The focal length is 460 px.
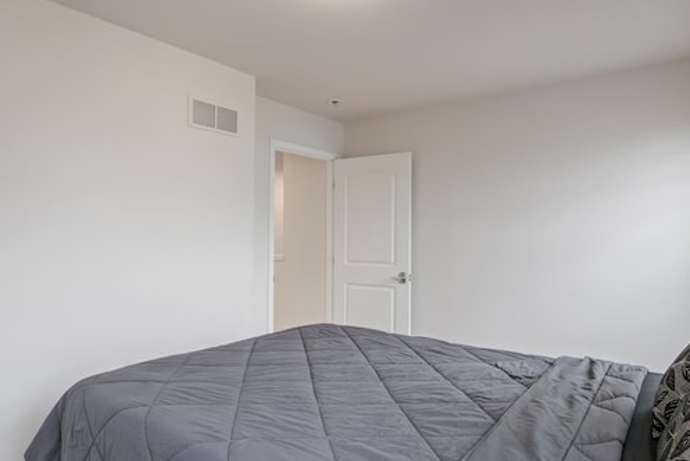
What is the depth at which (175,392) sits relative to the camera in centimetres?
156

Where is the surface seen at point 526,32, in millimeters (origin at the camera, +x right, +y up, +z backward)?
(1026, 1115, -2589)

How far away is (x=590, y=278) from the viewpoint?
3252mm

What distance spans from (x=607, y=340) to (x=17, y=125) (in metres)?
3.75

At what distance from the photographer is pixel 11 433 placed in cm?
219

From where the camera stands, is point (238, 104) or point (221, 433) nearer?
point (221, 433)

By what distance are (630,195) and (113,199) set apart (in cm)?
329

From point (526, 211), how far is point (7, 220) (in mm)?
3299

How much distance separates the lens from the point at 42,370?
2283mm

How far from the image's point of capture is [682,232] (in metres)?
2.93

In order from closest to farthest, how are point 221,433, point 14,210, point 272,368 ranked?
point 221,433, point 272,368, point 14,210

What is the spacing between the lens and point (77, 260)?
2.41 metres

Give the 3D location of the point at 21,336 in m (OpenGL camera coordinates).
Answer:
(-1.56, -0.51, -2.22)

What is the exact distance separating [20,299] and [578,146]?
11.7 feet

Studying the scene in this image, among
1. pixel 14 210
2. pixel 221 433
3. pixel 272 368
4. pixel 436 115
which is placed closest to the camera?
pixel 221 433

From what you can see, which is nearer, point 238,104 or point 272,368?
point 272,368

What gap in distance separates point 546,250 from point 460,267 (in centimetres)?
70

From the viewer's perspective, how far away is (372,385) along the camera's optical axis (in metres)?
1.67

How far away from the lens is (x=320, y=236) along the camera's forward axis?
474cm

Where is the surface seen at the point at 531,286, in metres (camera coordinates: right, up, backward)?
(1.43, -0.43, -3.50)

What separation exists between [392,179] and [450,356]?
2314mm

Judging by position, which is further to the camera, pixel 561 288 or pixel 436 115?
pixel 436 115

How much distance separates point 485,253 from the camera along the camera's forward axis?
147 inches
